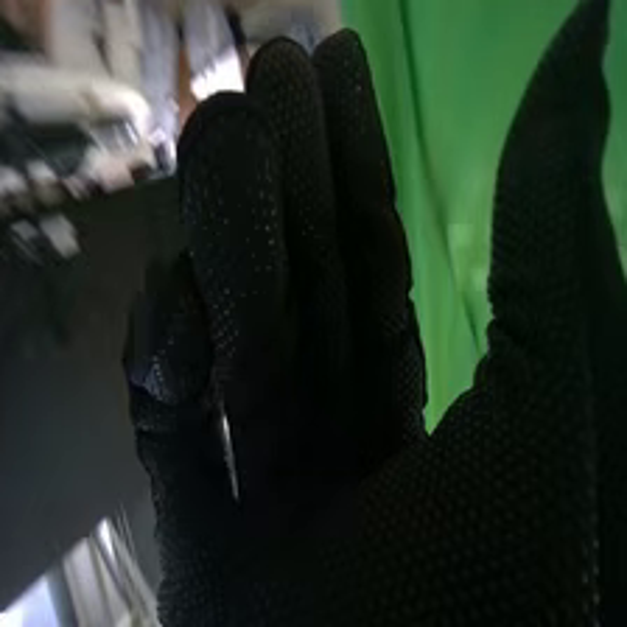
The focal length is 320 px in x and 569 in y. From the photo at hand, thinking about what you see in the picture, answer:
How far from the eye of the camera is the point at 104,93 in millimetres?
581

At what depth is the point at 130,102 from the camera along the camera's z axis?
25.18 inches

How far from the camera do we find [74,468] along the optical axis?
22.24 inches

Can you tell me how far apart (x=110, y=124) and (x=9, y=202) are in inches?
6.99

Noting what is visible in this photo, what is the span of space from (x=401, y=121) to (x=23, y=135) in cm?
108.4

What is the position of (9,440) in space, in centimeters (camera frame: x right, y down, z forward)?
(-49.9, 11.8, 51.1)

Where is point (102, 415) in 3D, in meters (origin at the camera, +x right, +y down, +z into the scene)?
(-0.409, 0.112, 0.598)

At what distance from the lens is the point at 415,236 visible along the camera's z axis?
1236 mm

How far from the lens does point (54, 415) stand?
549 mm

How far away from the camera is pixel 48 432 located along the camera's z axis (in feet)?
1.78

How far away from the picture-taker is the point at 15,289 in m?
0.53

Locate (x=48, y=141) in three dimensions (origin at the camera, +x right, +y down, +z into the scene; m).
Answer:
(-0.460, -0.165, 0.539)

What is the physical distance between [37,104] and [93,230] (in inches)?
5.96

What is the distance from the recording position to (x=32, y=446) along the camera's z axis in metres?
0.53

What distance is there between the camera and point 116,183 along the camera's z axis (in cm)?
65.7

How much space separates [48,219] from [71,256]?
47 millimetres
